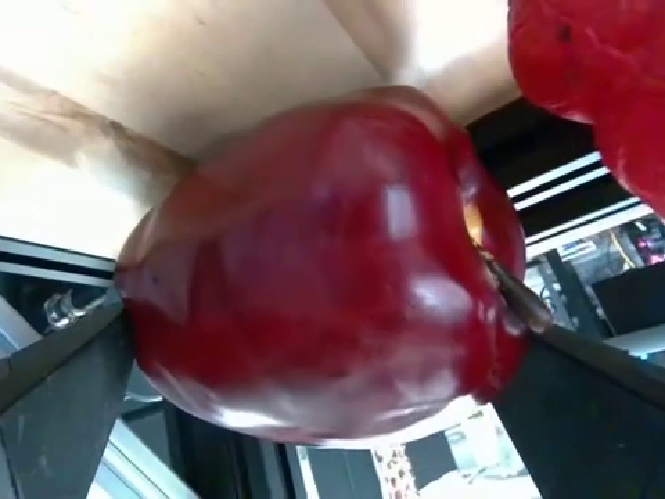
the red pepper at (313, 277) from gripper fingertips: 38 mm
